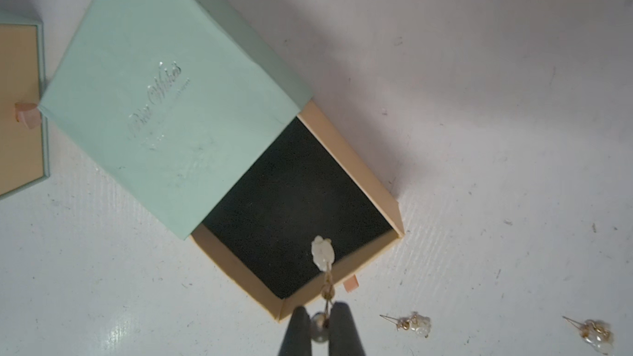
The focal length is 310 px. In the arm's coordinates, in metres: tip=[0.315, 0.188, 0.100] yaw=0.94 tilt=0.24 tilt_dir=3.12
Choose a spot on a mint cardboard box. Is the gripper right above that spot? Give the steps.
Mint cardboard box: pixel (172, 94)
Spot straight below the gripper: (318, 196)
Gap right in the image ≈ -0.063 m
Gap up in the image ≈ 0.056 m
Image right, in the arm's axes = (cos(yaw), sin(yaw)) = (cos(0.94), sin(0.94)) = (0.590, 0.808)
Image up, in the arm's axes = (-sin(yaw), cos(yaw)) = (-0.808, 0.590)
Move = gap right · image right + gap up · image up = -0.063 · (0.590, 0.808) + 0.056 · (-0.808, 0.590) = (-0.082, -0.018) m
New position = tip + move = (0.315, 0.188) + (-0.082, -0.018) = (0.233, 0.170) m
Length of the move = √((-0.082)² + (-0.018)²) = 0.084 m
Lined up (within 0.02 m)? 0.084 ≥ 0.02, so no
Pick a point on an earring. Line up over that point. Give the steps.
Earring: pixel (597, 335)
Spot straight below the gripper: (318, 196)
Gap right in the image ≈ 0.162 m
Gap up in the image ≈ -0.075 m
Image right, in the arm's axes = (cos(yaw), sin(yaw)) = (cos(0.94), sin(0.94)) = (0.590, 0.808)
Image up, in the arm's axes = (-sin(yaw), cos(yaw)) = (-0.808, 0.590)
Move = gap right · image right + gap up · image up = 0.162 · (0.590, 0.808) + (-0.075) · (-0.808, 0.590) = (0.156, 0.087) m
New position = tip + move = (0.315, 0.188) + (0.156, 0.087) = (0.471, 0.275) m
Length of the move = √(0.156² + 0.087²) = 0.179 m
Already lined up (within 0.02 m)? 0.179 ≥ 0.02, so no
